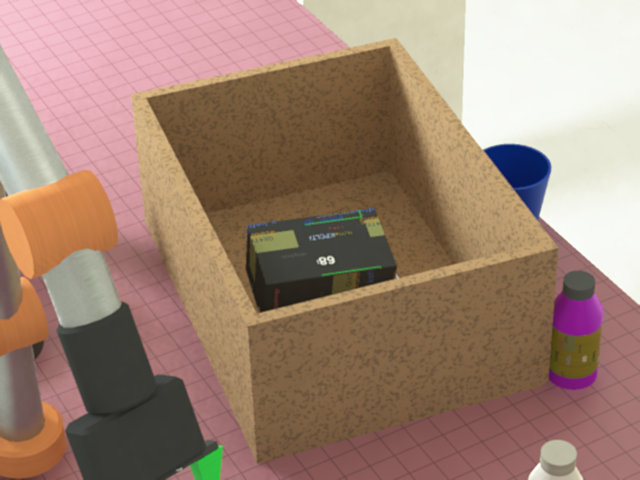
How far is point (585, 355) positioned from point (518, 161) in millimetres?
295

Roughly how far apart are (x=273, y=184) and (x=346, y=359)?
399 millimetres

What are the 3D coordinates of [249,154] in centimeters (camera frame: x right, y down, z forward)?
(-7.7, -9.4, 187.0)

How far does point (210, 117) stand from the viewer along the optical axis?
1823 millimetres

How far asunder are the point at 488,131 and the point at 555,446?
200.1 centimetres

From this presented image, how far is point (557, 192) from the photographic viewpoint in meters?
3.222

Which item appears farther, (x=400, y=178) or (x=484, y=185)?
(x=400, y=178)

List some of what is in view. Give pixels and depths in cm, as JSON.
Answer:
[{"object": "bottle", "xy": [576, 333], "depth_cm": 161.6}]

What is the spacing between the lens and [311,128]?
187.9 cm

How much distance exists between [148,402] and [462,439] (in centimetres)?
46.9

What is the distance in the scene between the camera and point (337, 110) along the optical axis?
6.156ft

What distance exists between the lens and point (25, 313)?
149.3 cm

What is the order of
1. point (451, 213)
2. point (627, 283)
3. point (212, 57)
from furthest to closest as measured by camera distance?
point (627, 283) > point (212, 57) > point (451, 213)

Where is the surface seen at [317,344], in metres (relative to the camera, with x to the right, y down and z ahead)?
(-0.002, 0.094, 1.530)

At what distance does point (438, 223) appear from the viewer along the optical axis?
1832 mm

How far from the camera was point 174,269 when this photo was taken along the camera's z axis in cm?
178.0

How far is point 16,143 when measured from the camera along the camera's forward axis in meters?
1.208

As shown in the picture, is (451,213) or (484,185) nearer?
(484,185)
